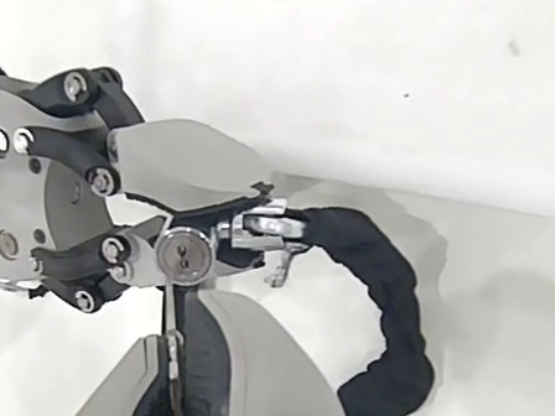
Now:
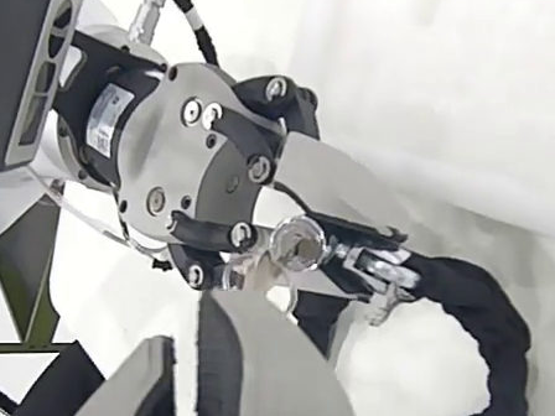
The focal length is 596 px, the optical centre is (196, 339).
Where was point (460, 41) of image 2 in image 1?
[287, 8]
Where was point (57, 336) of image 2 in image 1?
out of view
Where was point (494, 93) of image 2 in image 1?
[334, 58]
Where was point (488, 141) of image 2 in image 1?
[338, 108]
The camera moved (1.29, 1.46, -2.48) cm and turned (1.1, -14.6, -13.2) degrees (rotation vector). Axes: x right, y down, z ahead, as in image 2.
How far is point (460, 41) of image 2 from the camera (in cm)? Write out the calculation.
Same point in image 1: (287, 8)
Lens distortion: too large to triangulate
Estimated depth ≈ 24.6 cm
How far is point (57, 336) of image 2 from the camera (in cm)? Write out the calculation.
Same point in image 1: out of view, so can't triangulate
Estimated depth ≈ 117.1 cm
